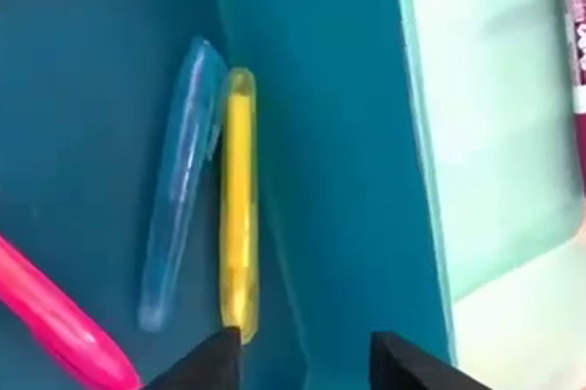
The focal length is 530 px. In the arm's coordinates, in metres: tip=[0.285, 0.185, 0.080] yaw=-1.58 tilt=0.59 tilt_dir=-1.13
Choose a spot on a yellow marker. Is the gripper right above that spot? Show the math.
Yellow marker: pixel (240, 293)
Where the gripper would land: (183, 303)
Offset right in the image ≈ 0.016 m
Offset up in the image ≈ 0.003 m
Image right, in the arm's axes = (cos(yaw), sin(yaw)) = (cos(-1.58), sin(-1.58)) = (-0.009, -1.000)
Image up, in the arm's axes = (-sin(yaw), cos(yaw)) = (1.000, -0.009)
Move = offset right × image right + offset up × image up = 0.016 × (-0.009, -1.000) + 0.003 × (1.000, -0.009) = (0.003, -0.016) m
Goal = tip + move = (0.285, 0.185) + (0.003, -0.016) = (0.288, 0.169) m
Length of the move = √(0.003² + (-0.016)²) = 0.016 m
Lined up (within 0.02 m)? 0.016 < 0.02, so yes
